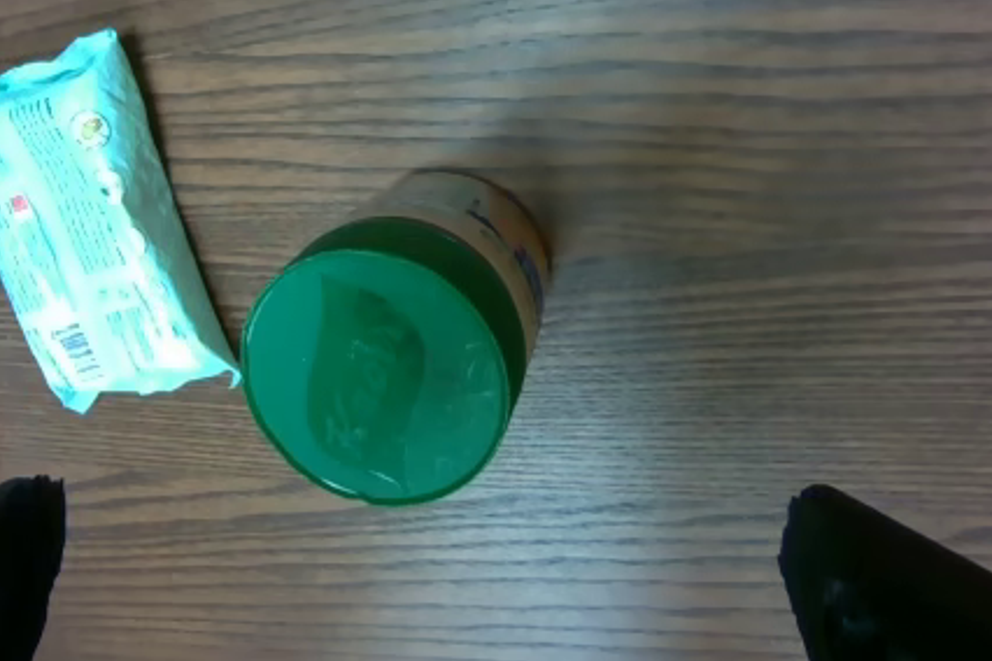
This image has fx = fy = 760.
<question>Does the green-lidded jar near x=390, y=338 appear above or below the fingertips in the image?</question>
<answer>Above</answer>
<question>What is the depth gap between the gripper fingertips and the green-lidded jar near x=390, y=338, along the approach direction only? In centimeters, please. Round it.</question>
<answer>7</answer>
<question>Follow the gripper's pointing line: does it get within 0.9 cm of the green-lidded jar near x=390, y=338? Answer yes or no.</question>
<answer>No</answer>
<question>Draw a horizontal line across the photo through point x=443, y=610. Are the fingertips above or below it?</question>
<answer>Above</answer>
